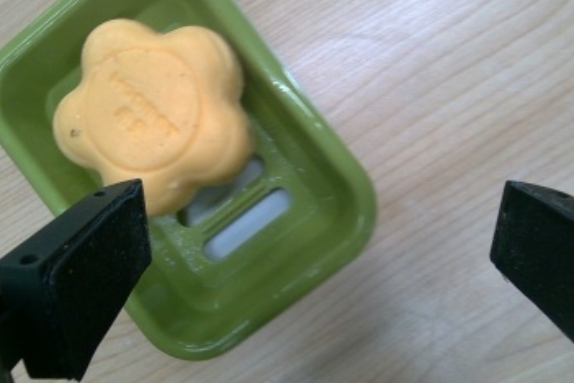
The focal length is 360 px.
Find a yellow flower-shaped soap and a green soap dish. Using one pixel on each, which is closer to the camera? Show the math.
Yellow flower-shaped soap: at (151, 125), depth ≈ 10.8 cm
Green soap dish: at (269, 231), depth ≈ 14.7 cm
Comparison: 10.8 < 14.7
Closer: yellow flower-shaped soap
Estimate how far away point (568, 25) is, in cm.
14.2
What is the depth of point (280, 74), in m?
0.116
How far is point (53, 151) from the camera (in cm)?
13.2
